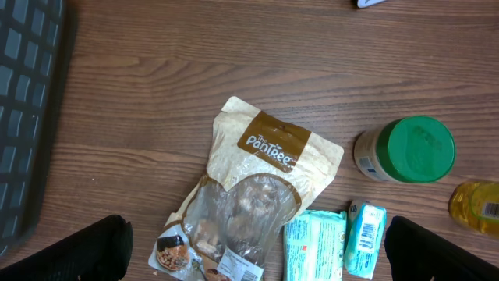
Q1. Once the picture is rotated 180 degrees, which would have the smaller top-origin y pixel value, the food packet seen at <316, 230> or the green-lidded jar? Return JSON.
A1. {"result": "the food packet"}

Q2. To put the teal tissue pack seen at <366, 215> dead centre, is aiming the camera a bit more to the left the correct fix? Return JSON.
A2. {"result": "no"}

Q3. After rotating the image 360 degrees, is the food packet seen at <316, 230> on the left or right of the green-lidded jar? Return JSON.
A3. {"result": "left"}

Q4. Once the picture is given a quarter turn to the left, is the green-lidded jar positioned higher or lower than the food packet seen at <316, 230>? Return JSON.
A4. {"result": "higher"}

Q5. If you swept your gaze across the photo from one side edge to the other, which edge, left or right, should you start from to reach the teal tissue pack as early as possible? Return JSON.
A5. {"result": "right"}

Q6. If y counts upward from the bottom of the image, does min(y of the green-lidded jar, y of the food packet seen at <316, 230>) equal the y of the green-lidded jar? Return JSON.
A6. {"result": "no"}

